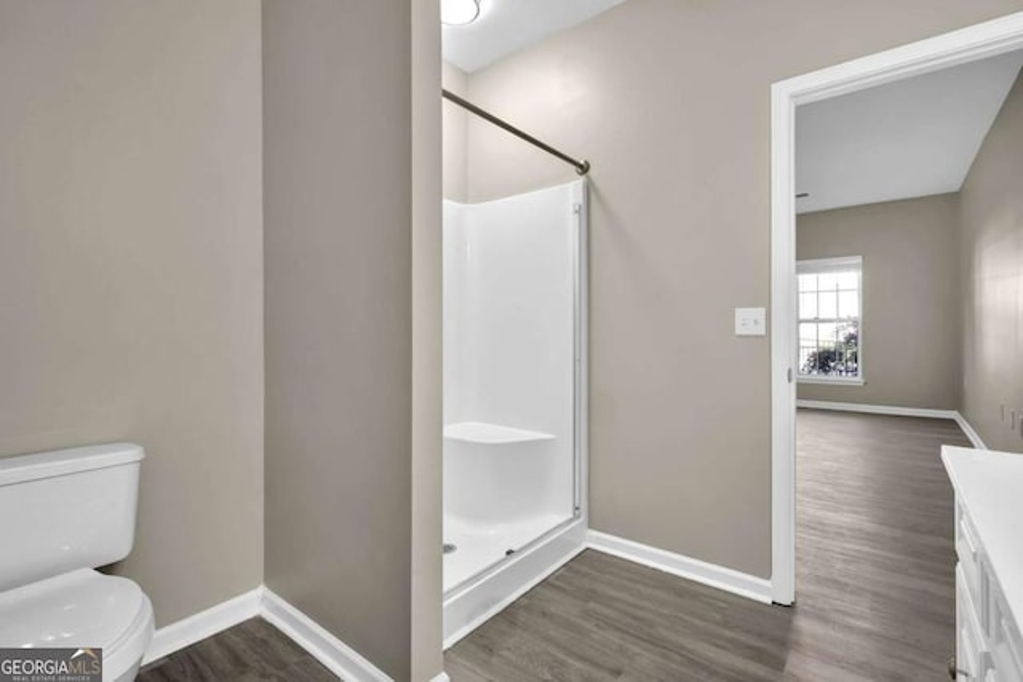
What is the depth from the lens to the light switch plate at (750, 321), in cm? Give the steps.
Edge pixels: (734, 321), (766, 321)
Physical size across the line of sight ≈ 13.2 cm
Apparent size = 766 - 734 = 32 px
Focal length ≈ 490 px
Depth = focal length × physical size / apparent size = 490 × 13.2 / 32 = 202.1 cm
